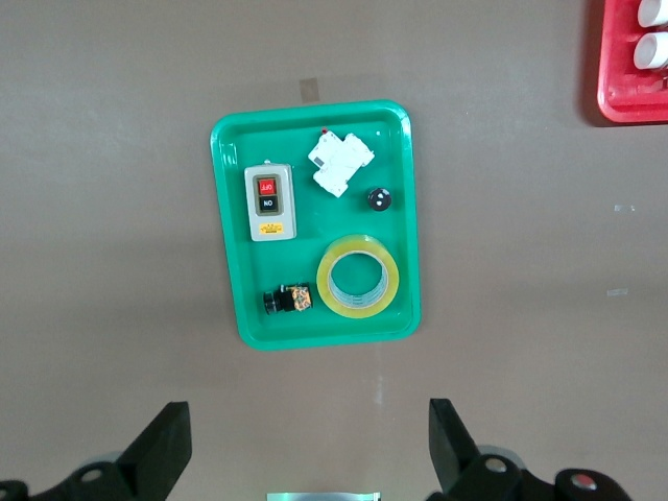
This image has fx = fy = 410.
<question>For my lab report, what is the width of the green tray? In meters, please.</question>
<answer>Roughly 0.262 meters</answer>
<question>For my lab report, what is the width of the tape at (365, 305)? In meters, please.</question>
<answer>Roughly 0.110 meters</answer>
<question>So how far away from us is the green tray in this picture? In meters, please.</question>
<answer>Roughly 0.552 meters</answer>
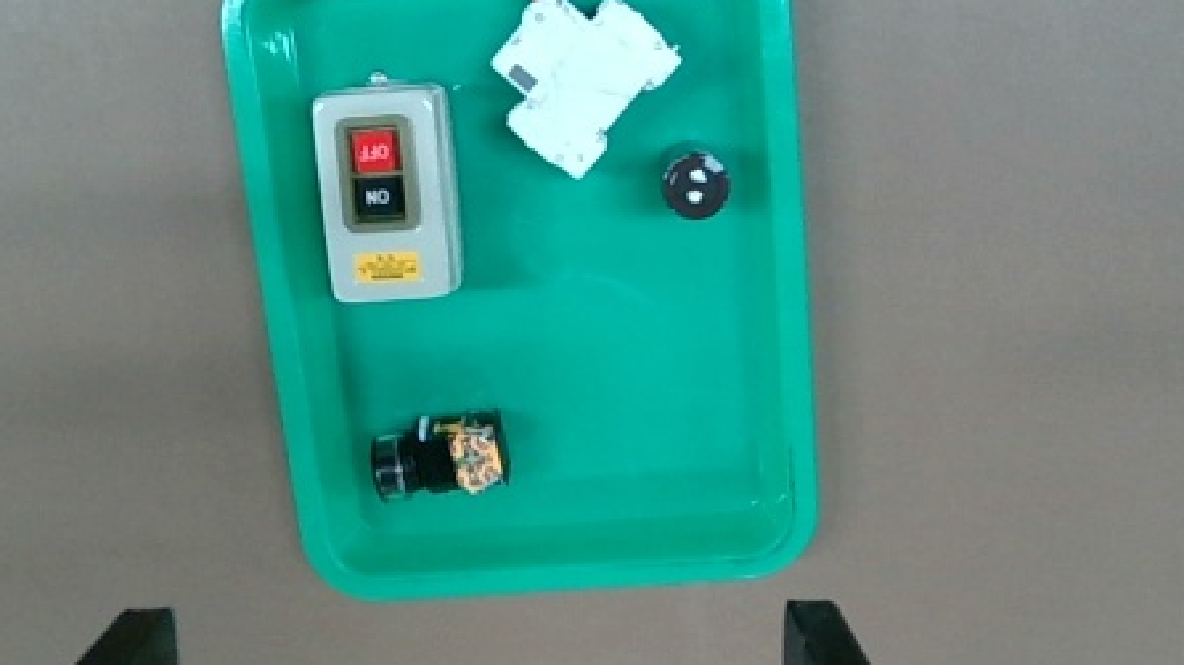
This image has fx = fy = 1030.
<question>For my lab report, what is the width of the switch box at (380, 133)? In meters, please.</question>
<answer>Roughly 0.062 meters</answer>
<question>So how far away from us is the switch box at (380, 133) in this picture? In meters, please.</question>
<answer>Roughly 0.464 meters</answer>
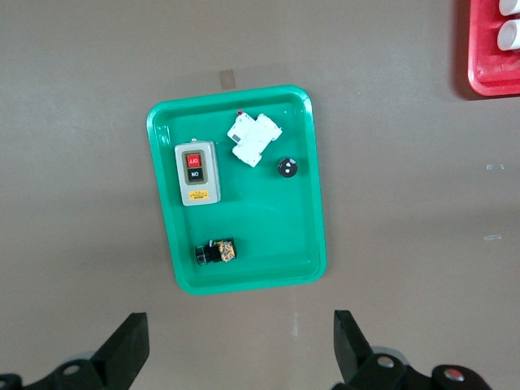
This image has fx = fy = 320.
<question>So how far away from us is the green tray in this picture? In meters, please.</question>
<answer>Roughly 0.554 meters</answer>
